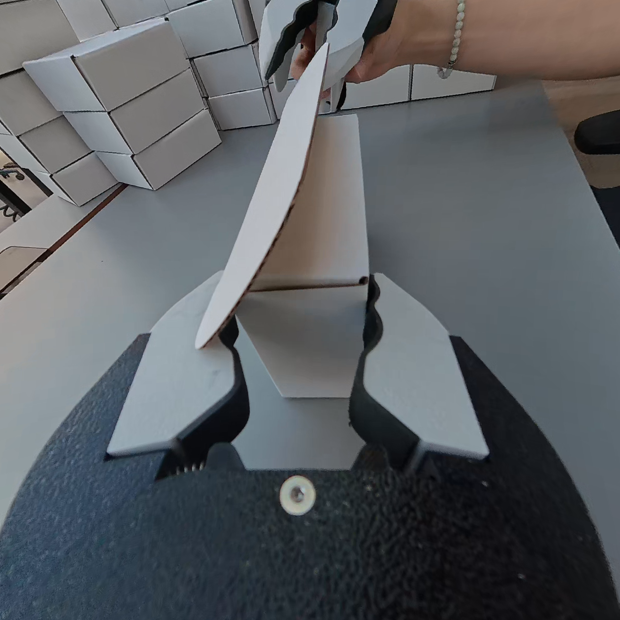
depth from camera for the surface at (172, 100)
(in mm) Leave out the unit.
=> 393
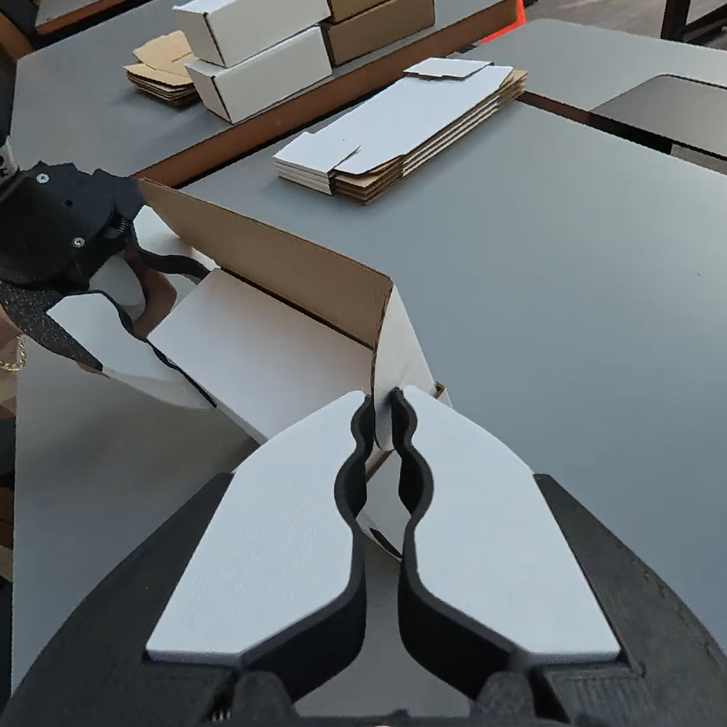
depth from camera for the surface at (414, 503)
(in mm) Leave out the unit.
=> 97
